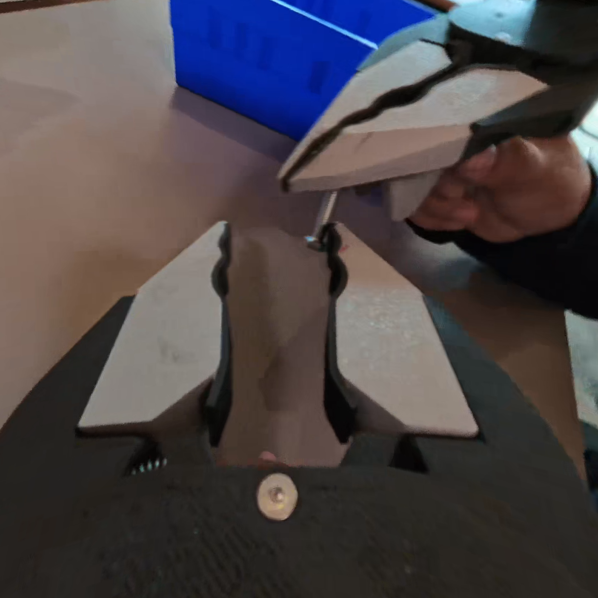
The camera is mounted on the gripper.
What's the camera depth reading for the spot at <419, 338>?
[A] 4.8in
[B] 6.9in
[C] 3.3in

C

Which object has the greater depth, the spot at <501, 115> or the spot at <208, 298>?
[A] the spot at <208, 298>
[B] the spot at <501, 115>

B

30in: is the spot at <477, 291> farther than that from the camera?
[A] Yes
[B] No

B

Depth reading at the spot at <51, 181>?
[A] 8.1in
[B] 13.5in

A

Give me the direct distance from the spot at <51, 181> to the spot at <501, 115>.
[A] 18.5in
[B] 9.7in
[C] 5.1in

B

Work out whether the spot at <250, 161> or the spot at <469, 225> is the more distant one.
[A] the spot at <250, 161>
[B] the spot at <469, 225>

A

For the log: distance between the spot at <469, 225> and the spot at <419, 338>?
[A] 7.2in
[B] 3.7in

A

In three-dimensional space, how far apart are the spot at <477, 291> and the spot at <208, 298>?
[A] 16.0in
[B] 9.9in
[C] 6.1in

B

